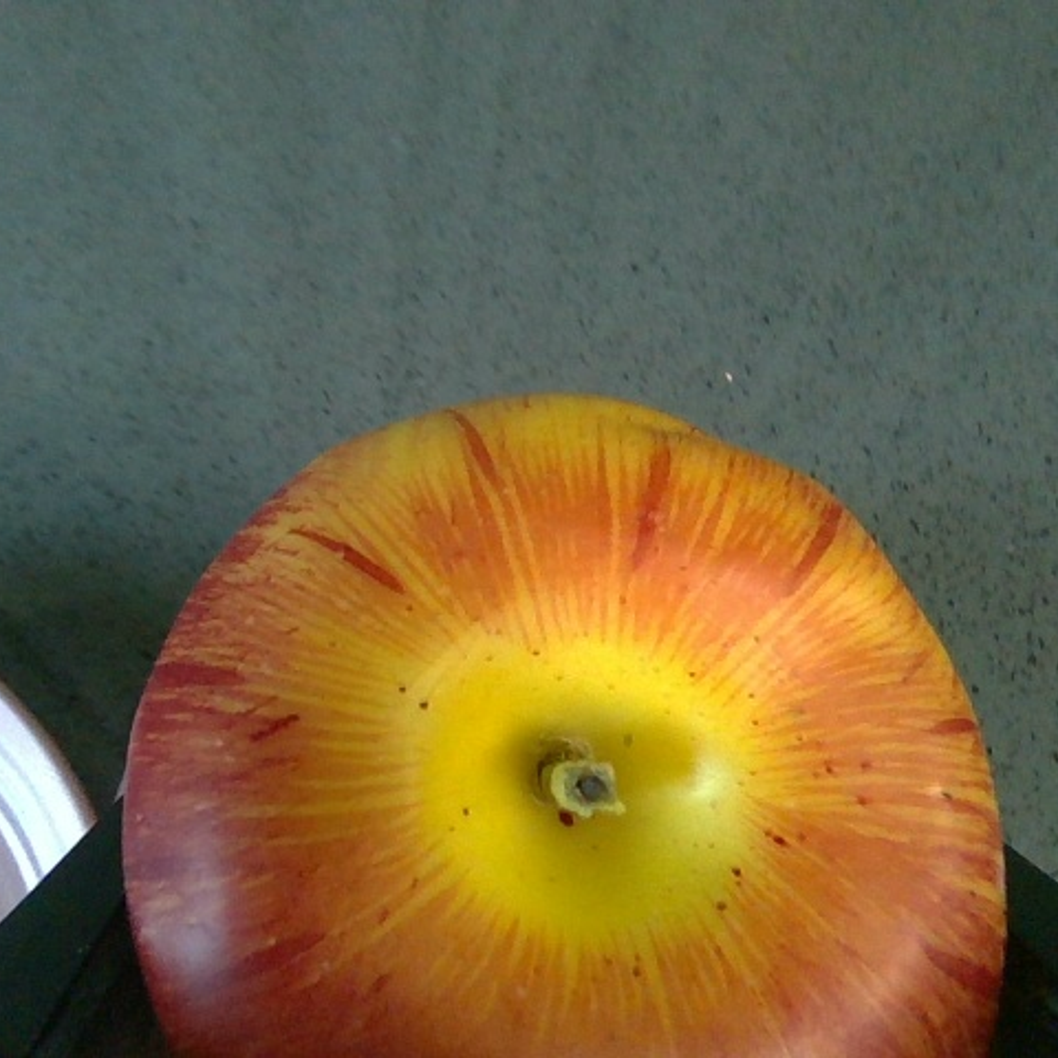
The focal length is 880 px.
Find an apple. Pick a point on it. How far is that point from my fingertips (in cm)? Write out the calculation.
Where the fingertips would meet: at (499, 727), depth ≈ 10.2 cm
Apple: at (558, 737), depth ≈ 6.3 cm
Forward = object depth - fingertip depth = 6.3 - 10.2 = -3.9 cm
Right of the fingertips ≈ 0.1 cm
Down from the fingertips ≈ -0.7 cm
Distance = √(forward² + right² + down²) = √((-3.9)² + 0.1² + (-0.7)²) = 4.0 cm
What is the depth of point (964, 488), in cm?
26.6
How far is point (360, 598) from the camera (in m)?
0.06
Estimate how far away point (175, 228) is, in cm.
29.2
